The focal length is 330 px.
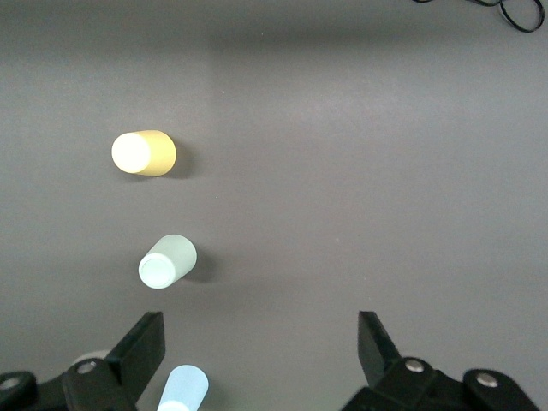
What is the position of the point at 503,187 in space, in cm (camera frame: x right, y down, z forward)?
(37.9, -3.1, 54.9)

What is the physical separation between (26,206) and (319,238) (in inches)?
20.09

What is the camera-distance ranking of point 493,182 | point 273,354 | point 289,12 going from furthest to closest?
1. point 273,354
2. point 493,182
3. point 289,12

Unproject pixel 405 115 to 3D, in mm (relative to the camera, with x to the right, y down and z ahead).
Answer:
(208, -148, 532)

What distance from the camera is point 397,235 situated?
56.5 centimetres

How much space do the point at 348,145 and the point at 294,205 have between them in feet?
0.431

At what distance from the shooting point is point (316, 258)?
0.574 metres

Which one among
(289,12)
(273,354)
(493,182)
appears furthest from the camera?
(273,354)

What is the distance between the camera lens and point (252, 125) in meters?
0.539

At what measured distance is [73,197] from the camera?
0.564 metres

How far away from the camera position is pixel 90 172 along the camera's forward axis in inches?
21.91

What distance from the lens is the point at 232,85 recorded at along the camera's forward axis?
0.529 meters

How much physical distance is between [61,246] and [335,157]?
19.68 inches

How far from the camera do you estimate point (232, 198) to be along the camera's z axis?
22.03 inches

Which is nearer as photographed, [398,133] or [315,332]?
[398,133]

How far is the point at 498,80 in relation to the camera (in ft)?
1.712

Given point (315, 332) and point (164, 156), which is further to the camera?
point (315, 332)

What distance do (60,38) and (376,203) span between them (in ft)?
1.889

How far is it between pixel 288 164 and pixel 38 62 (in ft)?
1.431

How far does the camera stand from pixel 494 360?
60.0cm

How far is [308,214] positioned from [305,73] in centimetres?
22.8

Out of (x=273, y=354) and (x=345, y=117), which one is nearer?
(x=345, y=117)

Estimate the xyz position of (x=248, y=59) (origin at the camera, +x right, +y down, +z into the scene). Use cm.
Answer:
(-4.4, -23.3, 52.3)
